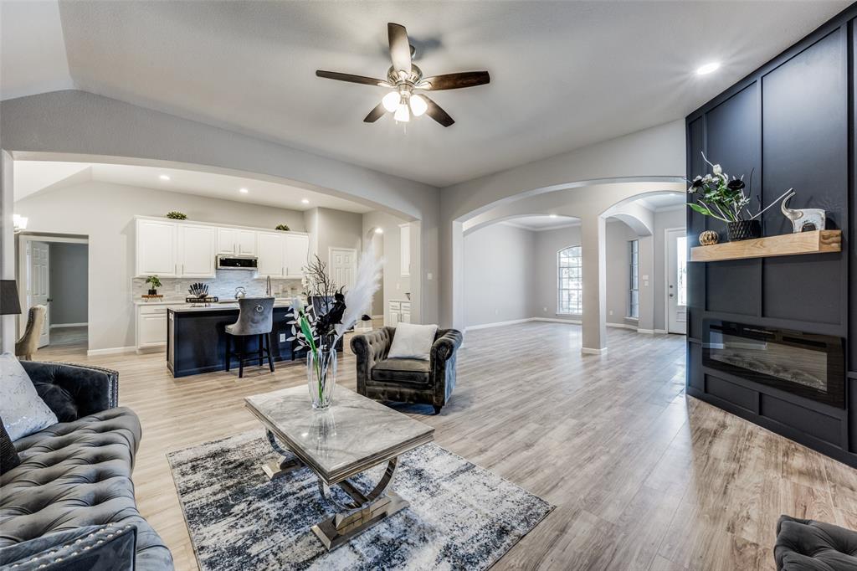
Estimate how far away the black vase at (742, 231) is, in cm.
300.2
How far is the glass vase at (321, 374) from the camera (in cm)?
213.9
